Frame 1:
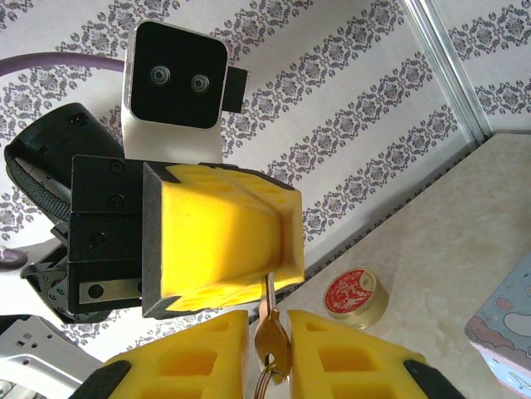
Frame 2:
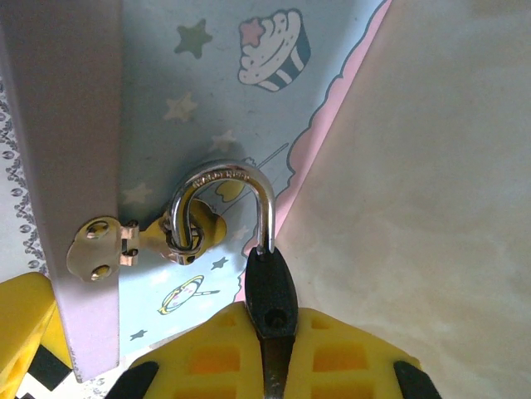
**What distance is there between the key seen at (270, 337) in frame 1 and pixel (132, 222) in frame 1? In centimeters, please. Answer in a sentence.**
A string stretched from the key seen at (270, 337) in frame 1 to pixel (132, 222) in frame 1 would measure 8 centimeters.

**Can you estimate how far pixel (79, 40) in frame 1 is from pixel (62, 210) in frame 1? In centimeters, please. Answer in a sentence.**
distance from pixel (62, 210) in frame 1 to pixel (79, 40) in frame 1 is roughly 49 centimeters

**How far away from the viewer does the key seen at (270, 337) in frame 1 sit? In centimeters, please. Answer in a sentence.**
The camera sees the key seen at (270, 337) in frame 1 at a depth of 9 centimeters.

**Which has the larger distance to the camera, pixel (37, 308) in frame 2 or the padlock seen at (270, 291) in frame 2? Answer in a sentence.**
Checking pixel (37, 308) in frame 2 against the padlock seen at (270, 291) in frame 2, the farther from the camera turns out to be pixel (37, 308) in frame 2.

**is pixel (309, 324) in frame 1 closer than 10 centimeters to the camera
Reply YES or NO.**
YES.

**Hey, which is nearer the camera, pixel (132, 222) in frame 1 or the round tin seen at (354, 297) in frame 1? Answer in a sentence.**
Of pixel (132, 222) in frame 1 and the round tin seen at (354, 297) in frame 1, the camera is closer to pixel (132, 222) in frame 1.

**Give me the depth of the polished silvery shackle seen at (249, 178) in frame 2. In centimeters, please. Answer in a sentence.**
The distance between the camera and the polished silvery shackle seen at (249, 178) in frame 2 comes out to 8 centimeters.

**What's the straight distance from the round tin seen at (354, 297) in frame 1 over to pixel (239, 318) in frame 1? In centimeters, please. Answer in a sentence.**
Going straight from the round tin seen at (354, 297) in frame 1 to pixel (239, 318) in frame 1 covers 46 centimeters.

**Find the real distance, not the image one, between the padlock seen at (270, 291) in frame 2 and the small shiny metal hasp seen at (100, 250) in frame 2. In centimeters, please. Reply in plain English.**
Straight-line distance, the padlock seen at (270, 291) in frame 2 to the small shiny metal hasp seen at (100, 250) in frame 2: 4 centimeters.

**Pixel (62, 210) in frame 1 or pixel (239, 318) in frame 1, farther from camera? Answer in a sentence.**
Of pixel (62, 210) in frame 1 and pixel (239, 318) in frame 1, the one sitting further away is pixel (62, 210) in frame 1.

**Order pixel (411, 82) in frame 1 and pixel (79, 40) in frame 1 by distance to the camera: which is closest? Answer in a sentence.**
Measured from the camera, the closer of pixel (411, 82) in frame 1 and pixel (79, 40) in frame 1 is pixel (79, 40) in frame 1.

